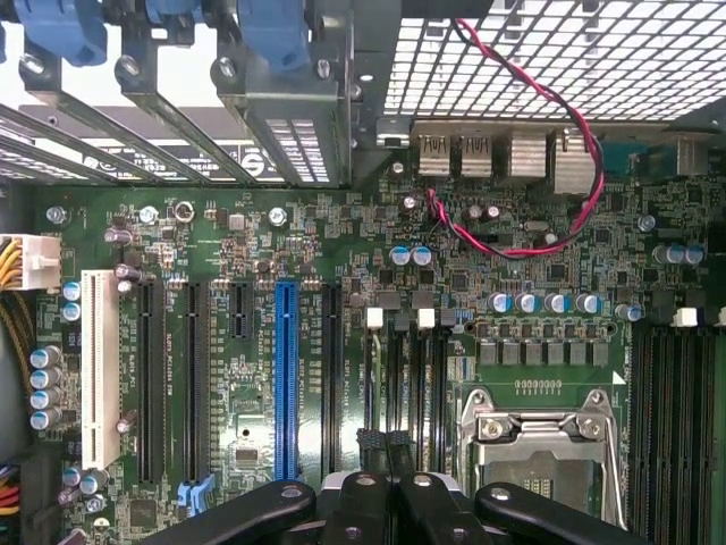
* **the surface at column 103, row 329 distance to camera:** 19.2 cm
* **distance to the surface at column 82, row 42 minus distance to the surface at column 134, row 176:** -10.4 cm
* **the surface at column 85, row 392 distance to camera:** 19.0 cm
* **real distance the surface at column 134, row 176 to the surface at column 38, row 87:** 9.8 cm
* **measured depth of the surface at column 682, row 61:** 12.1 cm
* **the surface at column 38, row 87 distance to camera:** 9.6 cm
